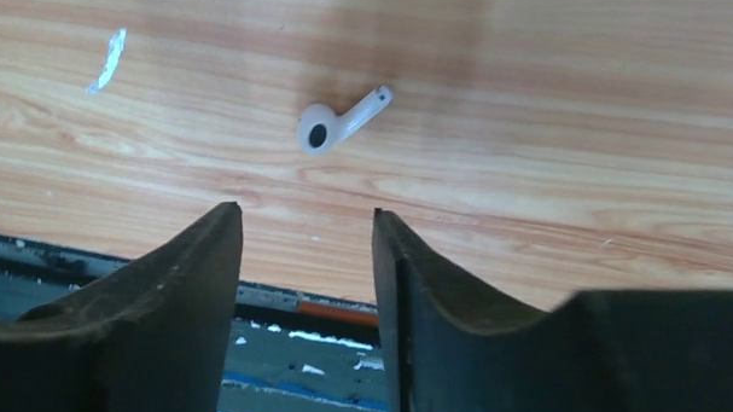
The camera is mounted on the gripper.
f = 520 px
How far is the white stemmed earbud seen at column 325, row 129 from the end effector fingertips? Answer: 27 millimetres
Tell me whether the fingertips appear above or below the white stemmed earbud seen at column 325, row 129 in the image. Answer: below
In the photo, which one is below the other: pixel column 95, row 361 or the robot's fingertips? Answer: pixel column 95, row 361
